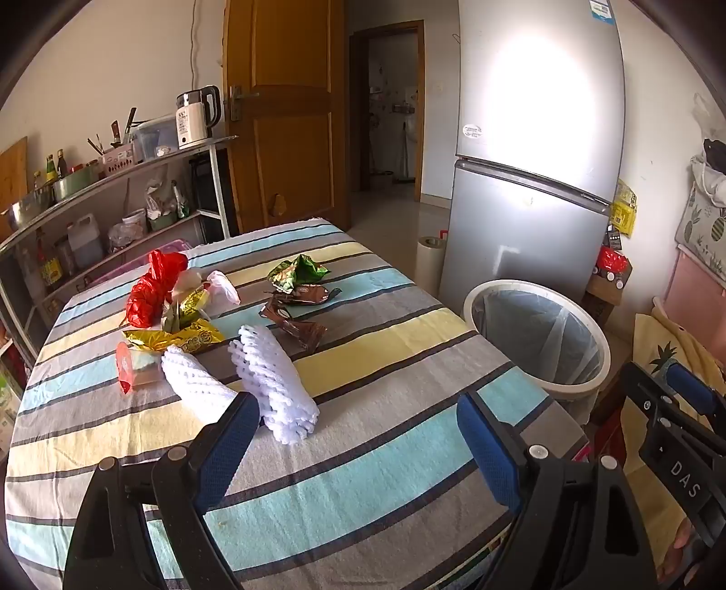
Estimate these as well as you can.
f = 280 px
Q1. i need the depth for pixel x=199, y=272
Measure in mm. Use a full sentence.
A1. From the viewpoint of this photo, pixel x=199, y=272 is 374 mm away.

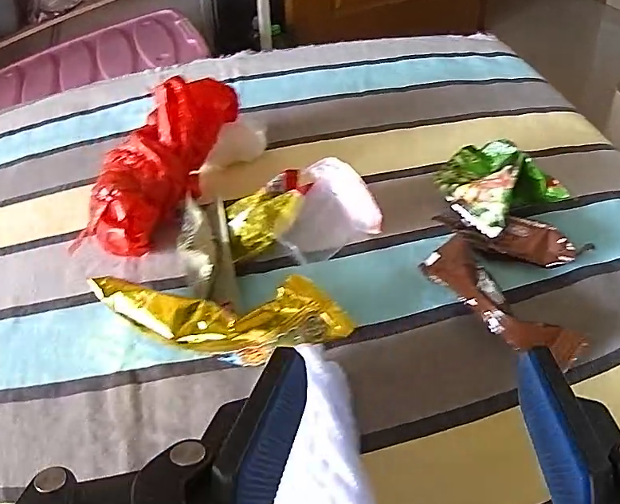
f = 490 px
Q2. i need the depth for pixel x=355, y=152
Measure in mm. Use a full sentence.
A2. From the viewpoint of this photo, pixel x=355, y=152 is 313 mm away.

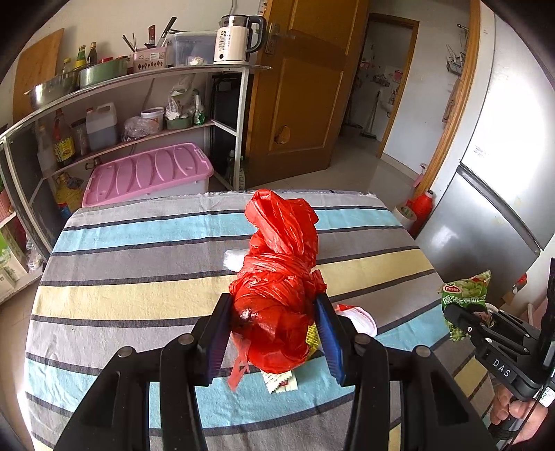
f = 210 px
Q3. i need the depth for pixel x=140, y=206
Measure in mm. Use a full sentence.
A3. From the viewpoint of this photo, pixel x=140, y=206 is 272 mm away.

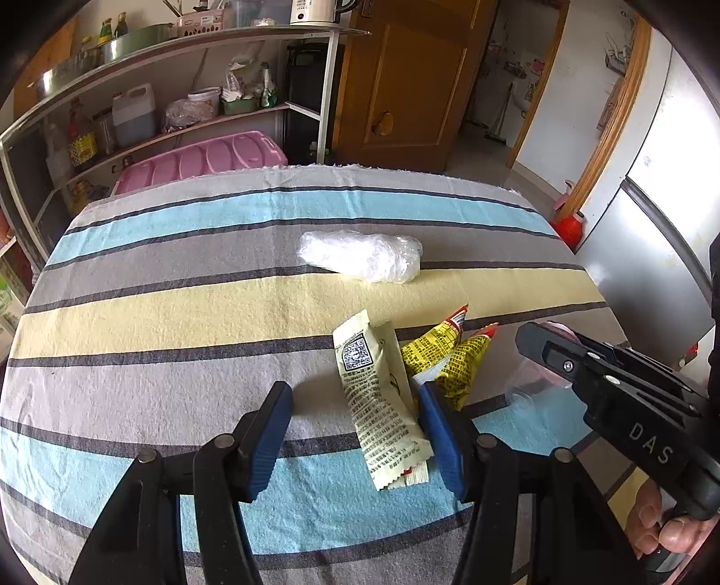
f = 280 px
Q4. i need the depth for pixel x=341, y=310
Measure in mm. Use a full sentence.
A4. From the viewpoint of this photo, pixel x=341, y=310 is 156 mm away.

